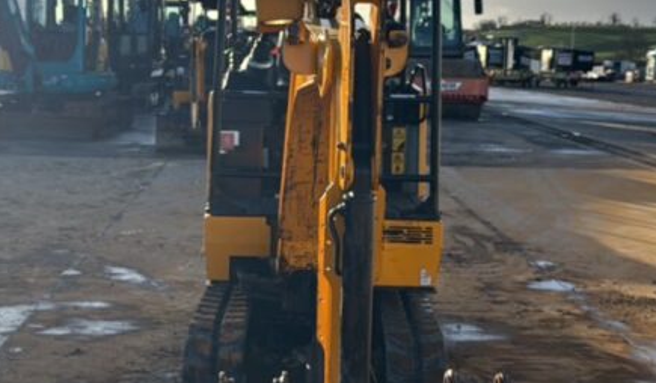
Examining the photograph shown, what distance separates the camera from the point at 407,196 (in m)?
5.45

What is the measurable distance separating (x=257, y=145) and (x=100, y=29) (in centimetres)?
1502

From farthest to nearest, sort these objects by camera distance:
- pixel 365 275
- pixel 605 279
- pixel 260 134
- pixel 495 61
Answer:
pixel 495 61 > pixel 605 279 > pixel 260 134 > pixel 365 275

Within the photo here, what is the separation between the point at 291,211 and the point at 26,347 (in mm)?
2892

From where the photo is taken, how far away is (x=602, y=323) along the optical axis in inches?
282

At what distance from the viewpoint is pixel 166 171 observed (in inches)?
556

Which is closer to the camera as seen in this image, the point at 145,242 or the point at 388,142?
the point at 388,142

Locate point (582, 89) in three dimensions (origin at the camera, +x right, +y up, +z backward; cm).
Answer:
(1248, 501, -4436)

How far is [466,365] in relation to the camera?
606 cm

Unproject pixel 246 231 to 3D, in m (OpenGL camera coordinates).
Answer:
(-0.46, -0.23, -4.94)

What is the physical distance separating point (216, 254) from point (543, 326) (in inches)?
124

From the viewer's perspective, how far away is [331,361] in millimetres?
2841

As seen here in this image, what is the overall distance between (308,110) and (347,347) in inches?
60.0

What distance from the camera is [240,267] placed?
200 inches

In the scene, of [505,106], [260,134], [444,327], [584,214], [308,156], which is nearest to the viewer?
[308,156]

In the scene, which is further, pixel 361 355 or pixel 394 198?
pixel 394 198

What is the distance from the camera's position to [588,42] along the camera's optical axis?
76.7m

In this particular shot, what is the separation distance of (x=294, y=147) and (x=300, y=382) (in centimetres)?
151

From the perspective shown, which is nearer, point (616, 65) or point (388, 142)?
point (388, 142)

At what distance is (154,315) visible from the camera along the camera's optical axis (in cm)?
685

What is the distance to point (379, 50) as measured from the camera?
276 centimetres

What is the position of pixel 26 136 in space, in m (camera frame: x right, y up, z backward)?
(-6.11, 1.11, -17.44)

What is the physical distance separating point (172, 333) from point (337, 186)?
3.83 m
